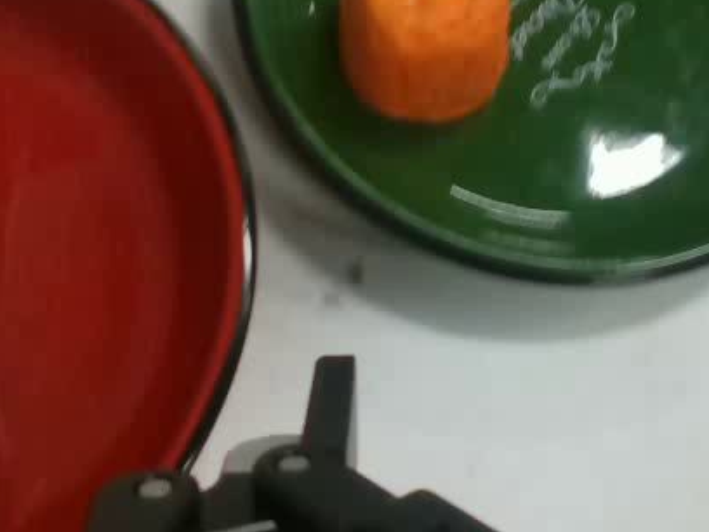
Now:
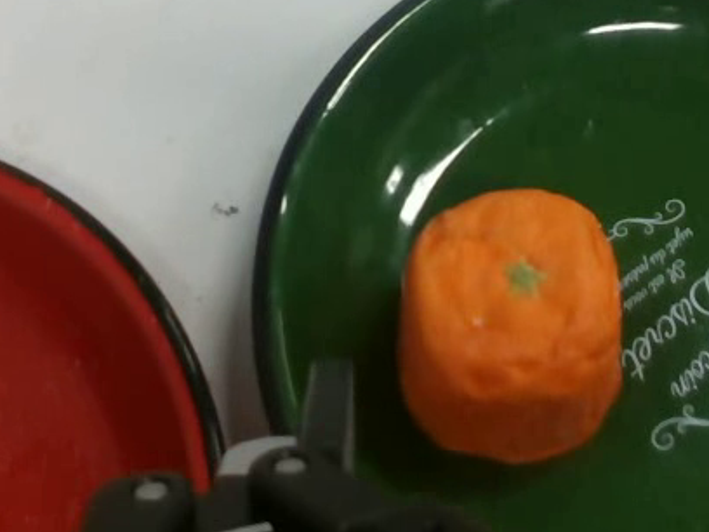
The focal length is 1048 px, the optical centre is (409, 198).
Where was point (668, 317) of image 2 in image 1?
[537, 12]
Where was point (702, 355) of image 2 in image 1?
[563, 37]
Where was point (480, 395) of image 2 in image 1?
[416, 51]
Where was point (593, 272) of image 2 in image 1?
out of view
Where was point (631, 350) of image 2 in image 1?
[514, 38]
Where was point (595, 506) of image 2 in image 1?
[495, 145]
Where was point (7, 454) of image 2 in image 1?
[45, 147]
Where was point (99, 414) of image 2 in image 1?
[117, 110]
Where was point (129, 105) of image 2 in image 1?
out of view
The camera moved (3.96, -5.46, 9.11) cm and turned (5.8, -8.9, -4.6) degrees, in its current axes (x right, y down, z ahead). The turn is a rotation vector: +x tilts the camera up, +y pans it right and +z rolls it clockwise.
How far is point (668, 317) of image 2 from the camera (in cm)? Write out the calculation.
In image 1: (537, 12)
Lens distortion: small
Corrected for the turn = (537, 12) rotated by (-5.8, 8.9, 4.6) degrees = (715, 133)
Parallax in y = 133 − 317 = -184 px
Pixels from centre = 133 − 198 = -65 px
Depth = (focal length × move down − pixels from centre × move ahead) / parallax = (1048 × (-5.46) − (-65) × 9.11) / (-184) = (-5722.08 − (-592.15)) / (-184) = -5129.93 / (-184) = 27.9 cm
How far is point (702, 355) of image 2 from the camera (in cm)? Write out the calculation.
In image 1: (563, 37)
Lens distortion: small
Corrected for the turn = (563, 37) rotated by (-5.8, 8.9, 4.6) degrees = (741, 160)
Parallax in y = 160 − 355 = -195 px
Pixels from centre = 160 − 198 = -38 px
Depth = (focal length × move down − pixels from centre × move ahead) / parallax = (1048 × (-5.46) − (-38) × 9.11) / (-195) = (-5722.08 − (-346.18)) / (-195) = -5375.9 / (-195) = 27.6 cm
